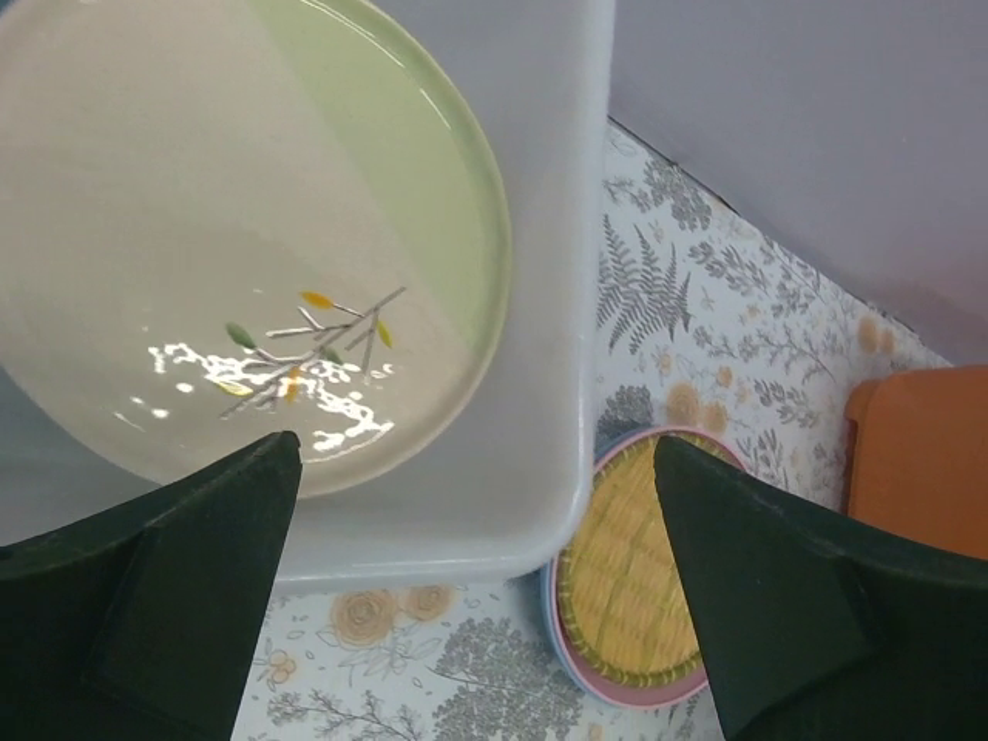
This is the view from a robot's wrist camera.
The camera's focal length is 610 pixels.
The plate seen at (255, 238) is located 14.3 cm from the end effector's fingertips.
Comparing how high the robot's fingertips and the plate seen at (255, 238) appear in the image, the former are lower.
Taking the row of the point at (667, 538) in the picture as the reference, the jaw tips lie above it.
